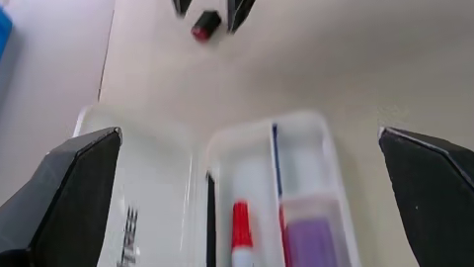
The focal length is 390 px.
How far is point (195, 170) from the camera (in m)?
0.273
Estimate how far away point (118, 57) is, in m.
0.414
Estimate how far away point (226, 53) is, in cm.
34.6
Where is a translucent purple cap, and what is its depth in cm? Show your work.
Position in the image: (310, 238)
Edges: (289, 253), (333, 245)
Size in pixels = sqrt((333 - 289)**2 + (253 - 245)**2) = 45 px
Physical size ~ 2.5 cm
Distance from the camera = focal length * physical size / size in pixels = 390 * 2.5 / 45 = 21.7 cm
